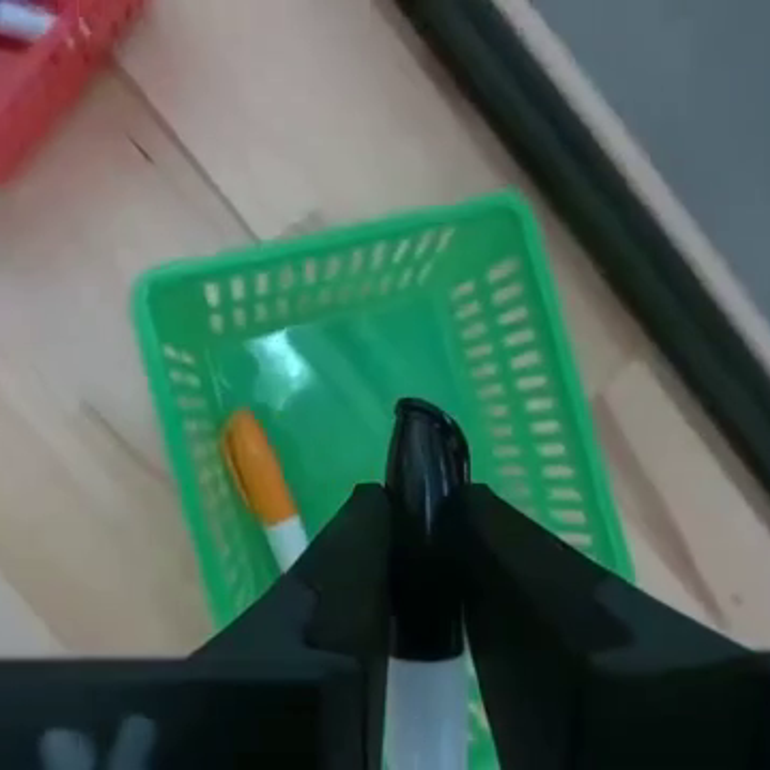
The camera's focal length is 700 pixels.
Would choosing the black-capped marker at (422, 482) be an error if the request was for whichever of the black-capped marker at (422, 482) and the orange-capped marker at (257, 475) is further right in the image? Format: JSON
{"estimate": "no"}

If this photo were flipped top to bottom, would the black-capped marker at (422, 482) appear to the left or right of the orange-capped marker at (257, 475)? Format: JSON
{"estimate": "right"}

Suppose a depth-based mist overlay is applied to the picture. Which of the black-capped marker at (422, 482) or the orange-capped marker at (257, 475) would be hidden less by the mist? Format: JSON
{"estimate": "the black-capped marker"}

